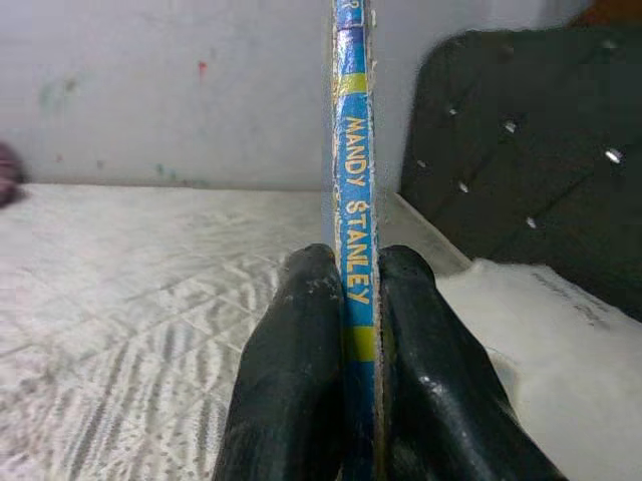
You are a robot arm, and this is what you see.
the spot at pixel <146, 17> camera range	1.140 meters
the spot at pixel <343, 329> camera range	0.076 meters
the spot at pixel <75, 265> camera range	0.856 meters
the spot at pixel <221, 384> camera range	0.600 meters
the spot at pixel <522, 329> camera range	0.542 meters
